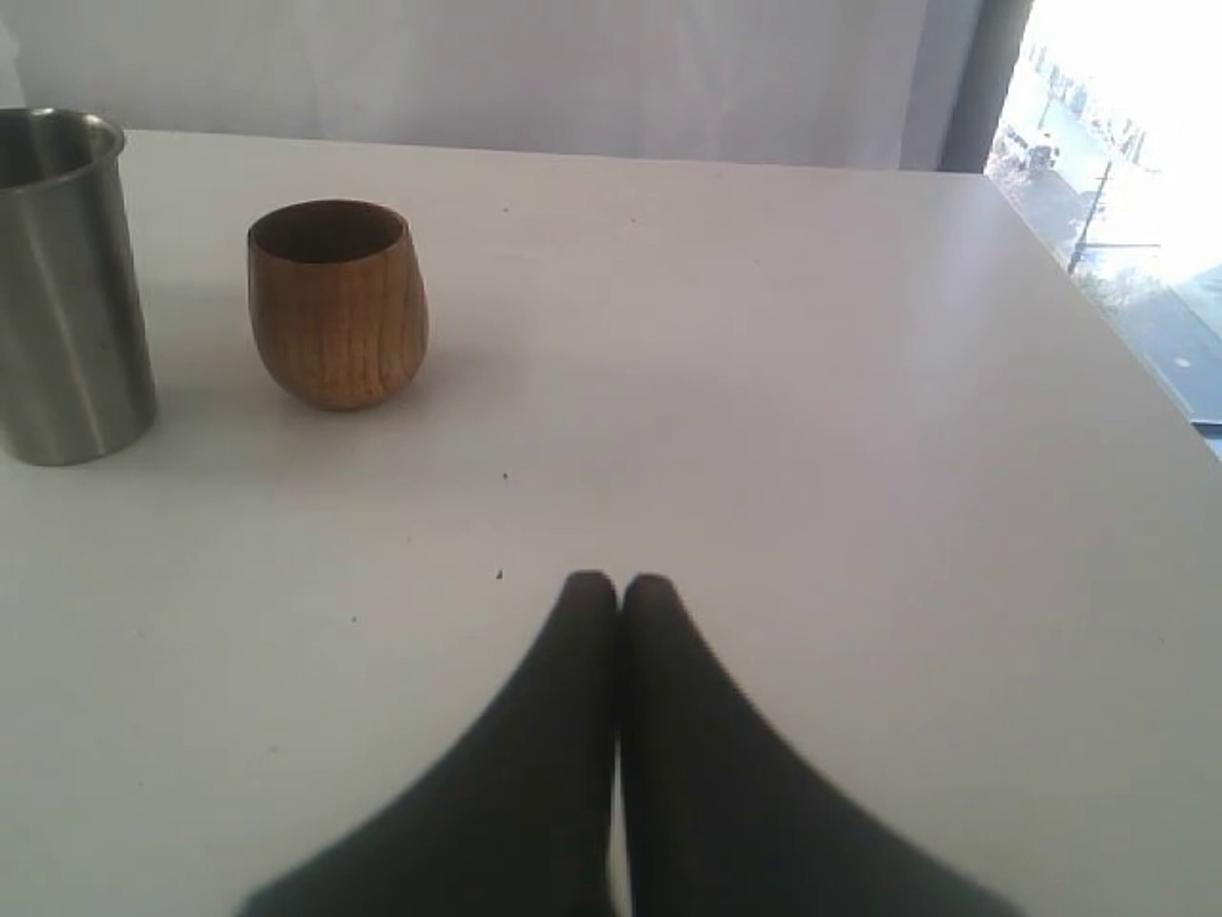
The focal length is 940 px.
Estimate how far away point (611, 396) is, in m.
0.48
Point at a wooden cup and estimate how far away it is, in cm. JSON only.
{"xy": [337, 285], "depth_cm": 41.4}
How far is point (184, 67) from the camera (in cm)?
73.4
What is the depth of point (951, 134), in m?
0.81
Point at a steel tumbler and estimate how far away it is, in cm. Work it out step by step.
Pixel: (79, 400)
Edges: (78, 113), (78, 461)
Span in pixels = 461 - 113 = 348 px
Physical span ~ 14.5 cm
Depth = focal length * physical span / span in pixels = 940 * 14.5 / 348 = 39.2 cm
